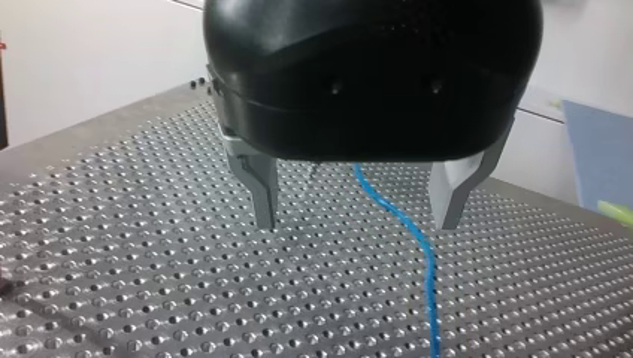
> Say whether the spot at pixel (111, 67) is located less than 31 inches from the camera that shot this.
no
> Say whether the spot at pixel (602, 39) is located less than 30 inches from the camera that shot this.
no
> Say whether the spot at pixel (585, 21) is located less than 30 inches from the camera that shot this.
no
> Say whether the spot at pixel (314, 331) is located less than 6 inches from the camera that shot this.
no
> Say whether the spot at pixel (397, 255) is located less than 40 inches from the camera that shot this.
yes
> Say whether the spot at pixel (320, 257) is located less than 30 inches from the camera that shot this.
yes
